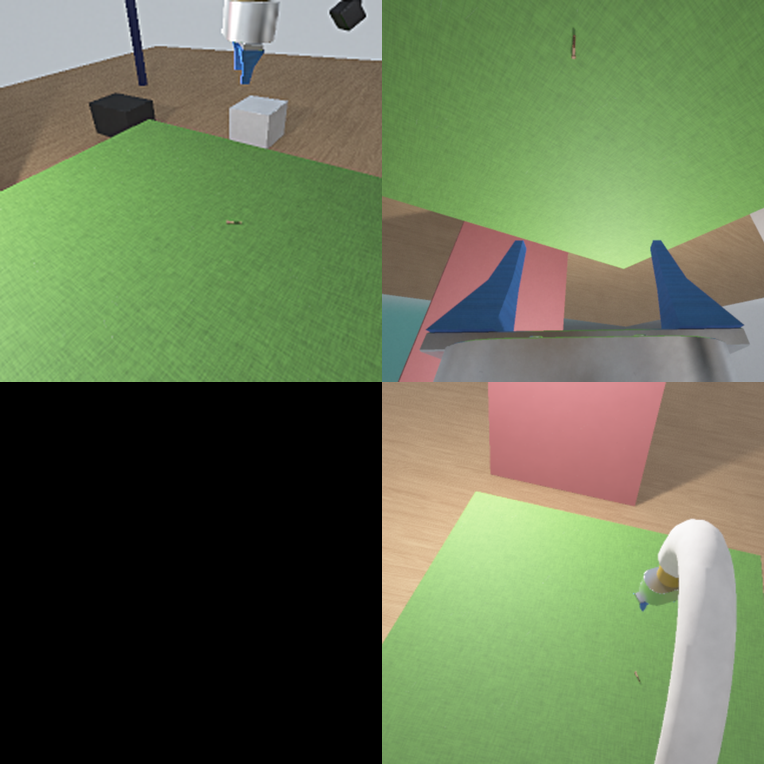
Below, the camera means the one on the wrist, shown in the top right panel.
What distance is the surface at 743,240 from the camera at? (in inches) It's about 76.8in away.
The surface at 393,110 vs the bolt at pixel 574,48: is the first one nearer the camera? Nope.
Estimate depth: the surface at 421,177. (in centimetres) 54.1cm, roughly.
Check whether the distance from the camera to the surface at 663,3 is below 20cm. Nope.
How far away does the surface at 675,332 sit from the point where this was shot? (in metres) Roughly 0.082m from the viewpoint.
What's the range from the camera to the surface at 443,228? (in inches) 78.6in or so.
